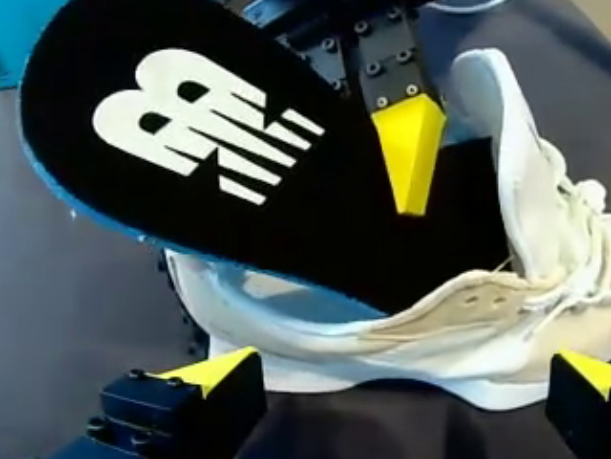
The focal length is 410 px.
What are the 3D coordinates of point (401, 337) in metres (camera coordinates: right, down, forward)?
(0.035, 0.041, 0.145)

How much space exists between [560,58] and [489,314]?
46.1 centimetres

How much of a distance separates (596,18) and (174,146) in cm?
253.6

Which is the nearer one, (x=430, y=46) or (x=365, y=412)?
(x=365, y=412)

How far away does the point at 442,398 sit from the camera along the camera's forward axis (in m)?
0.201

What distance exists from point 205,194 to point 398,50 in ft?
0.302

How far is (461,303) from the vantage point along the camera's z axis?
135mm

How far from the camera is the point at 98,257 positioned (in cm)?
26.7

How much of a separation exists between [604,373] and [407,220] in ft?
0.254

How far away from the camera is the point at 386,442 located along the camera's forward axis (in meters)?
0.190

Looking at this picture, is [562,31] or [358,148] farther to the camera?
[562,31]

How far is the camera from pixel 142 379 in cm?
7.3

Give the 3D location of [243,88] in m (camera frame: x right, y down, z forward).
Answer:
(-0.015, -0.030, 0.086)

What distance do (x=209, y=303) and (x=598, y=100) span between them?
0.467m

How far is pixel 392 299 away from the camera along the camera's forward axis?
0.404ft

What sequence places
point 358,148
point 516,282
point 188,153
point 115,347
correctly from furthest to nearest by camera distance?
point 115,347 → point 516,282 → point 358,148 → point 188,153

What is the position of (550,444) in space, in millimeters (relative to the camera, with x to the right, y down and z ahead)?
(130, 128, 175)

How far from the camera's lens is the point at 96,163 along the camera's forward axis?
2.44 inches

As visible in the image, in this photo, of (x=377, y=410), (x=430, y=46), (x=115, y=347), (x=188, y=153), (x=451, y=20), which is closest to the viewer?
(x=188, y=153)

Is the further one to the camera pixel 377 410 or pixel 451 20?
pixel 451 20

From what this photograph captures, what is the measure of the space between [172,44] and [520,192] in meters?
0.119

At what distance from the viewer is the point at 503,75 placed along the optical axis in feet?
0.396

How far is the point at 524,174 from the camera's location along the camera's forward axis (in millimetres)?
126
